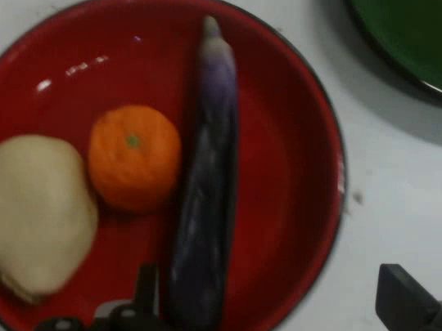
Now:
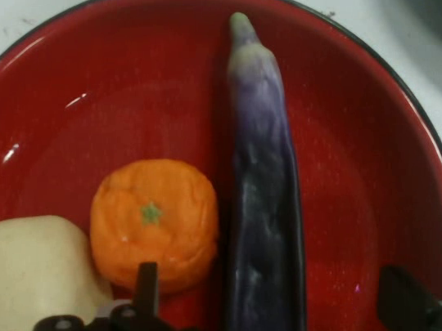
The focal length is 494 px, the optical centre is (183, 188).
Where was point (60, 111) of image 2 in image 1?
[73, 66]
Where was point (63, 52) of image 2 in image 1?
[83, 23]
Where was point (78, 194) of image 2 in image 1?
[77, 127]
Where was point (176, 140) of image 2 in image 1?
[155, 99]
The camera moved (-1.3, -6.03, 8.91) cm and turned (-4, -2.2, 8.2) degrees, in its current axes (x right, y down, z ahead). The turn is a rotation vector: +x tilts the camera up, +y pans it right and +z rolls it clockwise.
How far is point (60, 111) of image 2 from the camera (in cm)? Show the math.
Match in image 1: (73, 66)
Lens distortion: small
With the camera's turn undone = (73, 66) rotated by (4, 2.2, -8.2) degrees = (72, 46)
Disparity in y = 46 - 111 = -65 px
Pixels from centre = 46 - 188 = -142 px
Depth = (focal length * move down - pixels from centre * move ahead) / disparity = (494 * (-6.03) - (-142) * 8.91) / (-65) = (-2978.82 - (-1265.22)) / (-65) = -1713.6 / (-65) = 26.4 cm
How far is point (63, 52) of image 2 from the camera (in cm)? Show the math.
Match in image 1: (83, 23)
Lens distortion: small
With the camera's turn undone = (83, 23) rotated by (4, 2.2, -8.2) degrees = (75, 0)
Disparity in y = 0 - 52 = -52 px
Pixels from centre = 0 - 188 = -188 px
Depth = (focal length * move down - pixels from centre * move ahead) / disparity = (494 * (-6.03) - (-188) * 8.91) / (-52) = (-2978.82 - (-1675.08)) / (-52) = -1303.74 / (-52) = 25.1 cm
